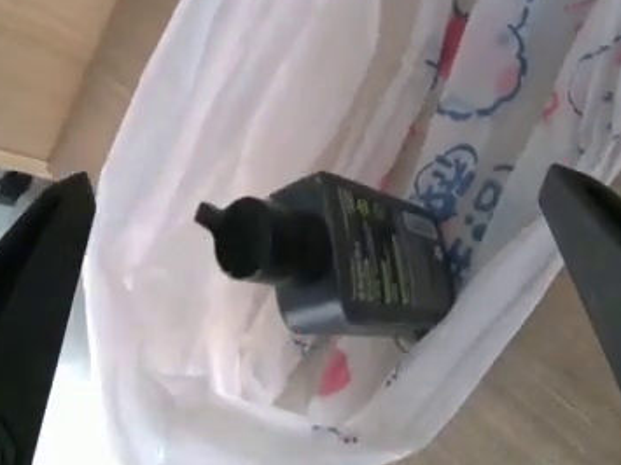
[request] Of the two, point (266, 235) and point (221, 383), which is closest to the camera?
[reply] point (266, 235)
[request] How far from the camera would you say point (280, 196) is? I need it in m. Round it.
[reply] 0.23 m
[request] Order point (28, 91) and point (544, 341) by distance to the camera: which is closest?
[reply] point (544, 341)
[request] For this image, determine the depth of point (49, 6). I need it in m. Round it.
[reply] 0.54 m
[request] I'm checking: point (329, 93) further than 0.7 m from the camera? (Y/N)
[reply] N
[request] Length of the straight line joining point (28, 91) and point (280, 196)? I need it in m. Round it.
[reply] 0.46 m
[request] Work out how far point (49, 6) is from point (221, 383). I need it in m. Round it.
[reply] 0.43 m
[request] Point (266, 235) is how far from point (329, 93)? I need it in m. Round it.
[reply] 0.15 m
